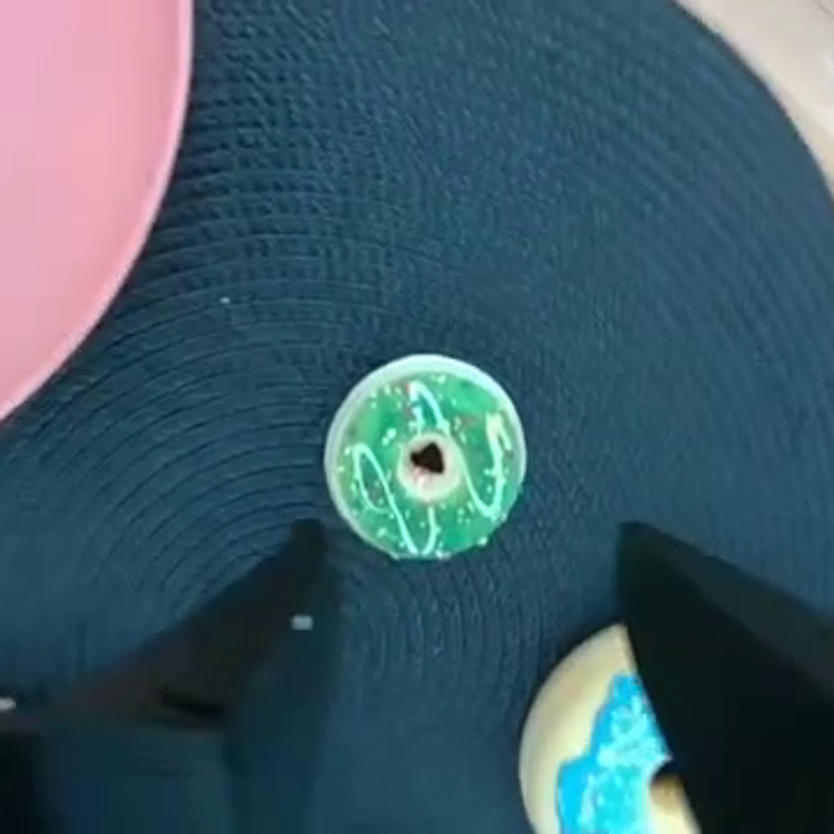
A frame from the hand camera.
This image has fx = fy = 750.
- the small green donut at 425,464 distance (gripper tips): 7.4 cm
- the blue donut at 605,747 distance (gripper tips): 11.1 cm
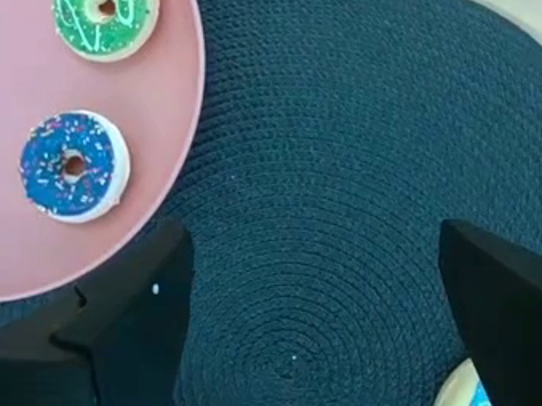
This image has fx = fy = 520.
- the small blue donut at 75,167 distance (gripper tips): 15.7 cm
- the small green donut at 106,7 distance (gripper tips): 16.9 cm
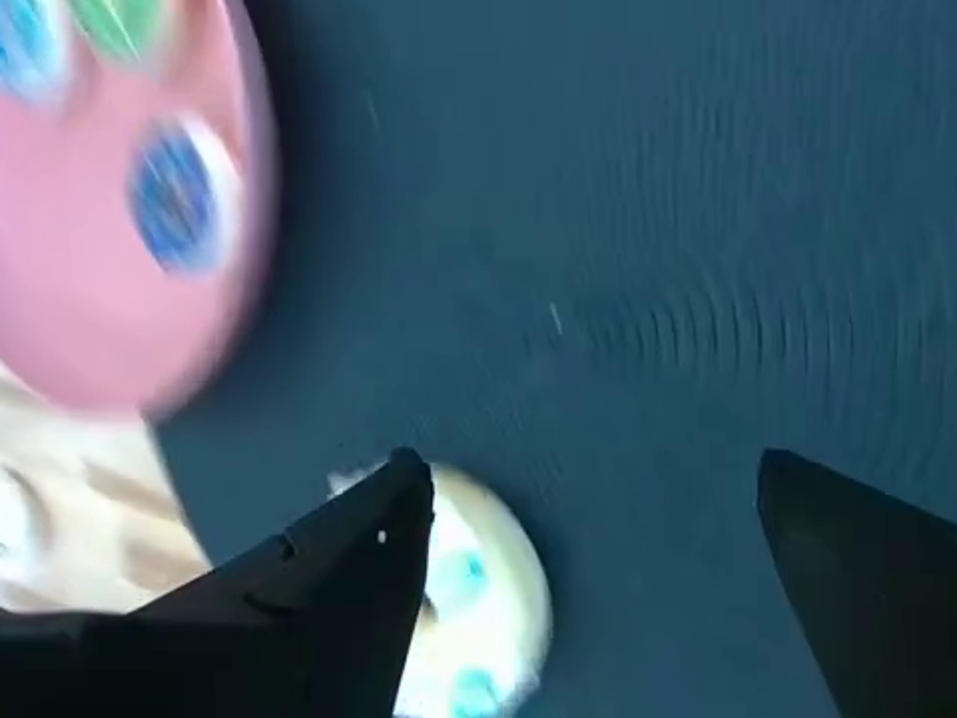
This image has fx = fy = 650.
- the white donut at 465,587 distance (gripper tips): 9.9 cm
